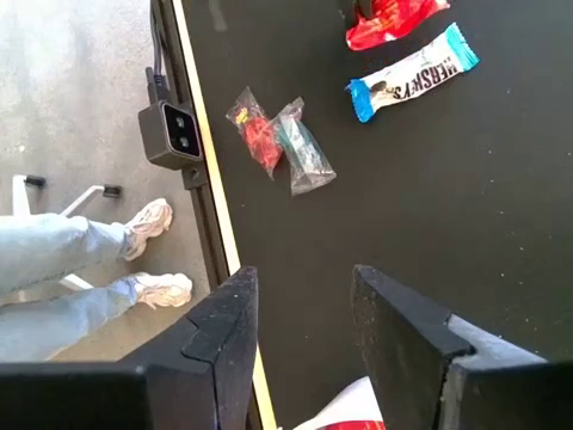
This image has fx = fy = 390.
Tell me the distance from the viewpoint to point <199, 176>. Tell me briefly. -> Around 0.349 m.
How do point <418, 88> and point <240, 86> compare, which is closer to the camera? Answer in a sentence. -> It looks like point <418, 88> is nearer.
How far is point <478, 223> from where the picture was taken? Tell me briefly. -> Roughly 0.281 m from the viewpoint.
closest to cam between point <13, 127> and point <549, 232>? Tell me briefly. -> point <549, 232>
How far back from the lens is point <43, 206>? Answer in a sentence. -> It's 1.508 m away.
